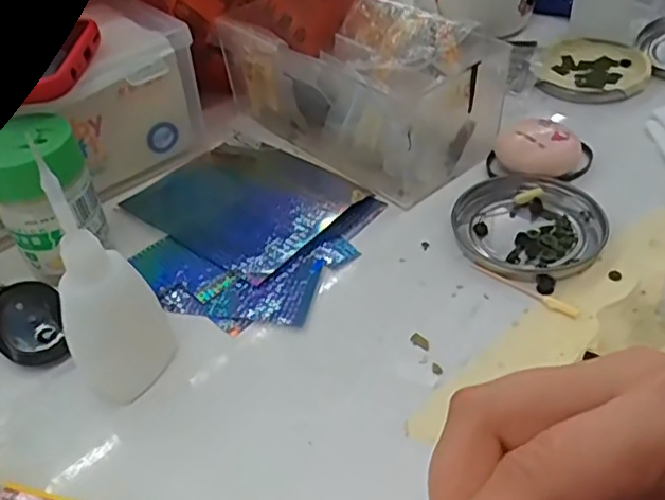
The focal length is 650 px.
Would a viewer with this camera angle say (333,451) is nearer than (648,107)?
Yes

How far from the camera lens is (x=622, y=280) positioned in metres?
0.328

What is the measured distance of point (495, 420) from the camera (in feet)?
0.519

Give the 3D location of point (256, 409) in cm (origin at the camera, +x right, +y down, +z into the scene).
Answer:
(-3.3, 7.0, 28.5)

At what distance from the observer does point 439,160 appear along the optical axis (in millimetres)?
392

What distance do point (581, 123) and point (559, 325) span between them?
18.8cm

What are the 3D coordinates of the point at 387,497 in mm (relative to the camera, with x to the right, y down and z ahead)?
(21, 96, 255)

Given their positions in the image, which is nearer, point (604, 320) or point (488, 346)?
point (604, 320)

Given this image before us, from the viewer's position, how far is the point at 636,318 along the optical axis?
10.43 inches

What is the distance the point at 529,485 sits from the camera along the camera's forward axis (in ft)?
0.451

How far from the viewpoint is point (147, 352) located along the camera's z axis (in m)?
0.283

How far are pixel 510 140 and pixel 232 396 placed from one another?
0.224m

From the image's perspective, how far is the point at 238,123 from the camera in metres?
0.477

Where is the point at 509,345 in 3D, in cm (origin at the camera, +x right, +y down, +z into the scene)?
(8.2, 4.4, 30.2)

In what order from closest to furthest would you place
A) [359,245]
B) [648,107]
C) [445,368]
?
1. [445,368]
2. [359,245]
3. [648,107]

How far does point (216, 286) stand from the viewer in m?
0.344

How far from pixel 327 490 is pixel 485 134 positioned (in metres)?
0.252

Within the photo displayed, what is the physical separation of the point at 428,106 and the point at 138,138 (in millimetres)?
182

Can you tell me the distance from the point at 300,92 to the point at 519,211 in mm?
152

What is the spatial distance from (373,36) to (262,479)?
29.6 centimetres

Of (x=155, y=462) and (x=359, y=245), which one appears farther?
(x=359, y=245)

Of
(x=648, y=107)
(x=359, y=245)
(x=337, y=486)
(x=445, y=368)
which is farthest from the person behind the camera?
(x=648, y=107)

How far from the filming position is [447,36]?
15.37 inches
